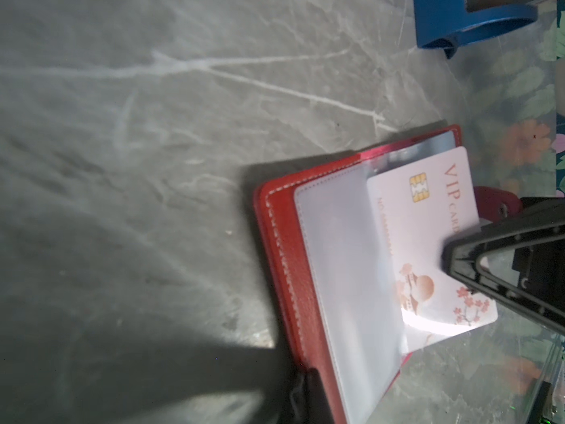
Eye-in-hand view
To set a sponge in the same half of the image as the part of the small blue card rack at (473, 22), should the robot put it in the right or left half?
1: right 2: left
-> 1
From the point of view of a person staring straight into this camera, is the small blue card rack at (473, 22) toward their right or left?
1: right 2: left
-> 2
